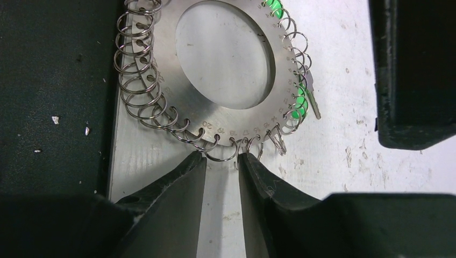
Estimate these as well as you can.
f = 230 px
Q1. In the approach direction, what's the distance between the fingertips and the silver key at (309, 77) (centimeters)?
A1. ~10.3 cm

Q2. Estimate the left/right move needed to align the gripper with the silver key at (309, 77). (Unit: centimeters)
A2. 8.5 cm right

